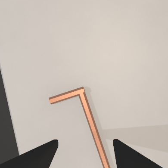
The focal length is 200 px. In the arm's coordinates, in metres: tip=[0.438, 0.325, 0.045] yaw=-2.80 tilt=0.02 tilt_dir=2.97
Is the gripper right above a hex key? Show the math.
Hex key: pixel (89, 120)
Spot straight below the gripper: (87, 130)
Gap right in the image ≈ 0.003 m
Gap up in the image ≈ 0.011 m
Image right, in the arm's axes = (cos(yaw), sin(yaw)) = (cos(-2.80), sin(-2.80)) = (-0.942, -0.335)
Image up, in the arm's axes = (-sin(yaw), cos(yaw)) = (0.335, -0.942)
Move = gap right × image right + gap up × image up = 0.003 × (-0.942, -0.335) + 0.011 × (0.335, -0.942) = (0.001, -0.011) m
Goal = tip + move = (0.438, 0.325) + (0.001, -0.011) = (0.439, 0.314) m
Distance to move = √(0.001² + (-0.011)²) = 0.011 m
Lined up (within 0.02 m)? 0.011 < 0.02, so yes
